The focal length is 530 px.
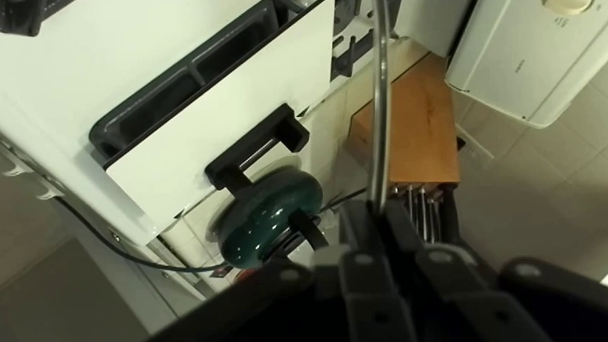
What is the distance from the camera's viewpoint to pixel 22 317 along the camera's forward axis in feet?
8.382

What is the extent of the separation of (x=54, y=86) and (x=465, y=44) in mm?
570

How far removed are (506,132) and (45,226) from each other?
213.4cm

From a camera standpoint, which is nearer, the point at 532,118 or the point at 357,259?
the point at 357,259

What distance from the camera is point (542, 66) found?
0.725 meters

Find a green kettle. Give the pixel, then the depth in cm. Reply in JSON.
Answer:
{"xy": [265, 215], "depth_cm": 89.6}

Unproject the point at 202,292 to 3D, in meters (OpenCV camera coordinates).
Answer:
(-0.286, 0.341, 1.486)

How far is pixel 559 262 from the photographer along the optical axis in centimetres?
118.9

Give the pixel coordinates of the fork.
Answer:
[381, 91]

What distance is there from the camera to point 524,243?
4.277ft

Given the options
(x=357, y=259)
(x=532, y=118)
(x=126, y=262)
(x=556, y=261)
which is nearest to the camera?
(x=357, y=259)

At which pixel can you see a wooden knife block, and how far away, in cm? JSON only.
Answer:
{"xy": [422, 120], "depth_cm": 98.6}

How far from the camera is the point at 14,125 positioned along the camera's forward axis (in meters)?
0.424

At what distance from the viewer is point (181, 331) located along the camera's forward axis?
9.9cm

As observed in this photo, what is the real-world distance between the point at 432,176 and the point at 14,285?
2.437 metres

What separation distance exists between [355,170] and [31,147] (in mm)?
914

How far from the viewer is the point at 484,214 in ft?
4.473

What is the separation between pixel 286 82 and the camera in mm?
653

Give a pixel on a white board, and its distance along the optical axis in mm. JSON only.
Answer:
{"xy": [233, 112], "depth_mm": 616}

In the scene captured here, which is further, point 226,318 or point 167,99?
point 167,99

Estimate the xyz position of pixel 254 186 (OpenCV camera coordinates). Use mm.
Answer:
(-86, 26, 908)
